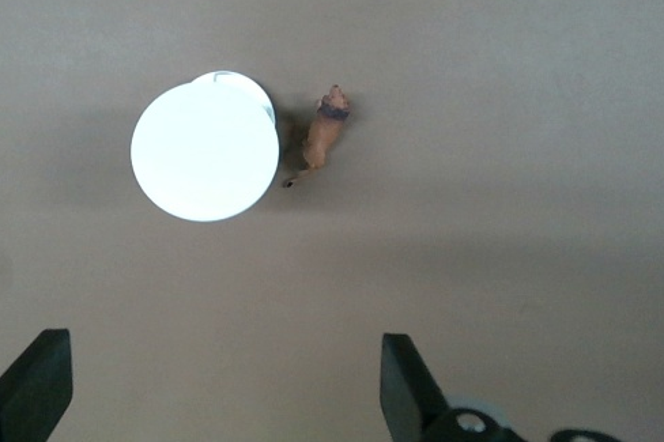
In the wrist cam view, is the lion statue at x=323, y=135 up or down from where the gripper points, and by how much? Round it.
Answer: up by 0.06 m
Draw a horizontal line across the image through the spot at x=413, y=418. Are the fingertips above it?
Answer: yes
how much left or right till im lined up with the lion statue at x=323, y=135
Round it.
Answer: right by 0.08 m
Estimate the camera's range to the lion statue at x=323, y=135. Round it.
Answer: 0.58 m
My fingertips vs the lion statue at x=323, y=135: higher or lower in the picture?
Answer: lower
